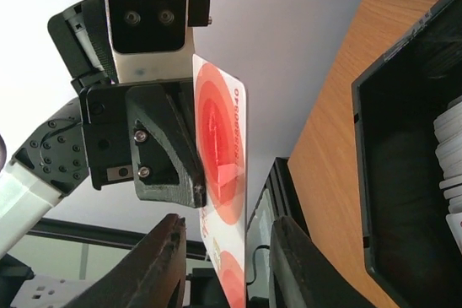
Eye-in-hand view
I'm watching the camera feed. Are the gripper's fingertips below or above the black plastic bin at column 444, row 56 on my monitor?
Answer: below
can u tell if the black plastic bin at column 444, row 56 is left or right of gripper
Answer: right
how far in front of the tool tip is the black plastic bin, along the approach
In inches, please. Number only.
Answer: 5.7
